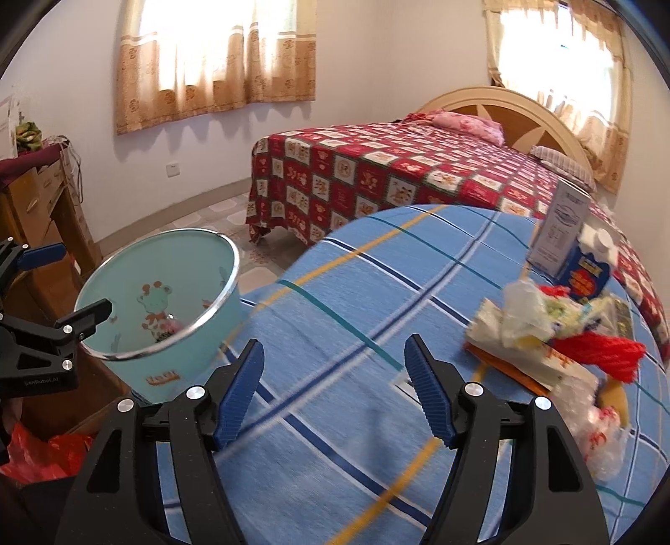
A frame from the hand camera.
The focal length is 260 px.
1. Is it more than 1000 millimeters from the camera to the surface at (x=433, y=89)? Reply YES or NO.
YES
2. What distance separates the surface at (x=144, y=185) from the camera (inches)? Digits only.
50.1
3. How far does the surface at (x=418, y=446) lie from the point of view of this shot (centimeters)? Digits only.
12.3
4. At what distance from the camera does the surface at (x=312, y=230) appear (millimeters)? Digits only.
994
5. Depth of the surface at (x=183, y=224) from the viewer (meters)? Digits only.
1.514
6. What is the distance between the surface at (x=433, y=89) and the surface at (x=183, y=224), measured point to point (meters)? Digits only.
2.569
